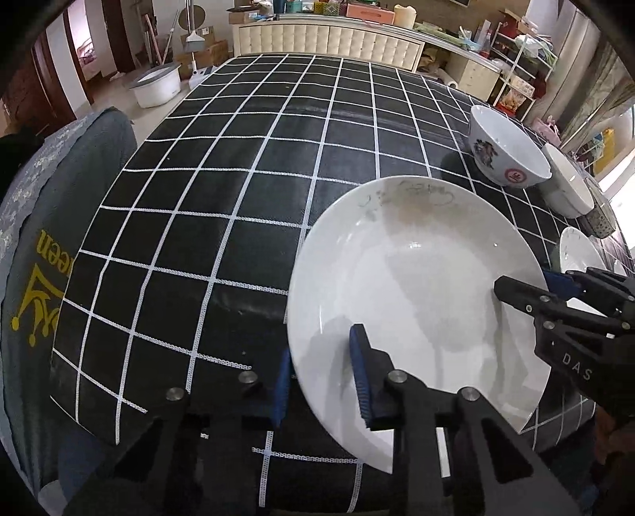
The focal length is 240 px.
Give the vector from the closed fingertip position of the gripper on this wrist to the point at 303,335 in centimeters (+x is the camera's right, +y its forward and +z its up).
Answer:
(-0.8, -3.0, 0.6)

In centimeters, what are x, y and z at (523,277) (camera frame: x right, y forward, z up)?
(14.5, 13.0, -0.8)

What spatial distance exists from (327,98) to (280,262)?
0.220m

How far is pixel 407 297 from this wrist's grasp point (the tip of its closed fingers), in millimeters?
54

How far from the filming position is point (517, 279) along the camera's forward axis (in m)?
0.133

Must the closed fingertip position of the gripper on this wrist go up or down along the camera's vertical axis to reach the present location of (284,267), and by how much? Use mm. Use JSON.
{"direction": "up", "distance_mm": 34}

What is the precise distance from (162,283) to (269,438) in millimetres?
114

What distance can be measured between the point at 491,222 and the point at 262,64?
402 mm

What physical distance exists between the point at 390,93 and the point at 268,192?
0.248 m

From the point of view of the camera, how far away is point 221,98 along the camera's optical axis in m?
0.231

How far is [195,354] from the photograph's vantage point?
0.118 m

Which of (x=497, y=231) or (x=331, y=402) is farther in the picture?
(x=497, y=231)

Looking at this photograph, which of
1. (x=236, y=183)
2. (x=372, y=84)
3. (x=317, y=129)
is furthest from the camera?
(x=372, y=84)

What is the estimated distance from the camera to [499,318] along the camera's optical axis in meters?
0.132

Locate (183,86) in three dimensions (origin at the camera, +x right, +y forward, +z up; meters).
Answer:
(-0.892, 1.053, 1.164)

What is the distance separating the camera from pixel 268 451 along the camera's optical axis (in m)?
0.099

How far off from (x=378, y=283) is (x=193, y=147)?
0.203m

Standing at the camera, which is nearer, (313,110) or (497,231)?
(497,231)

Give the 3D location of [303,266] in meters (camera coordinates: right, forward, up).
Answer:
(-0.008, 0.111, 0.000)

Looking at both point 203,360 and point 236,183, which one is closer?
point 203,360

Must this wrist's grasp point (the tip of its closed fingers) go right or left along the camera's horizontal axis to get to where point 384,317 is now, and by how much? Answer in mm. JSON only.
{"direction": "right", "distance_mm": 35}

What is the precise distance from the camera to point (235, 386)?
69 millimetres

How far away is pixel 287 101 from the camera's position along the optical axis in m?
0.229

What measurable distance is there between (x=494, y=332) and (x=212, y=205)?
216 mm

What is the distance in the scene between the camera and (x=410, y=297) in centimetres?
13.6

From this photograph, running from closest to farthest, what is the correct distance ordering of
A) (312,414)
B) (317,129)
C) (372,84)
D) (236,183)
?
(312,414), (236,183), (317,129), (372,84)

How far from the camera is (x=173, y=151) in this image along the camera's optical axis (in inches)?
7.29
